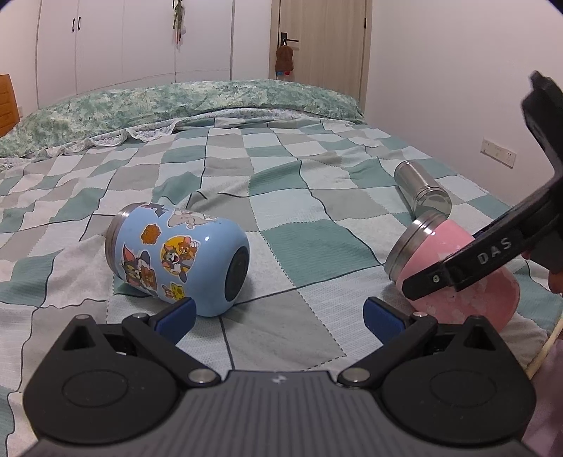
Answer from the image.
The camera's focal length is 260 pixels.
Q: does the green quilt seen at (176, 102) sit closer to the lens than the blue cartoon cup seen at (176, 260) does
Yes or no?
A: No
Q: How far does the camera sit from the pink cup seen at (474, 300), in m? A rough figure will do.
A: About 0.14 meters from the camera.
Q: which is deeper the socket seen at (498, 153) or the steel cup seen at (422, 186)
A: Farther: the socket
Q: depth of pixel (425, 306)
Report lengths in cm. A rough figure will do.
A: About 18 centimeters from the camera.
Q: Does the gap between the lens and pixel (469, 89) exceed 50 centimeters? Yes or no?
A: Yes
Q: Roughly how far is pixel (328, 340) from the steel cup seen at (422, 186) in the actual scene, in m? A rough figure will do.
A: Approximately 0.28 meters.
